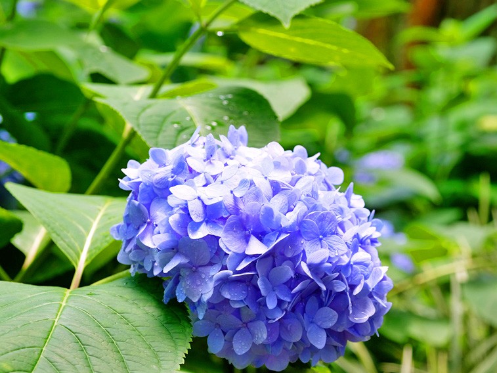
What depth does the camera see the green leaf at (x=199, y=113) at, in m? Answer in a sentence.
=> Looking through the camera, the green leaf at (x=199, y=113) is about 0.548 meters away.
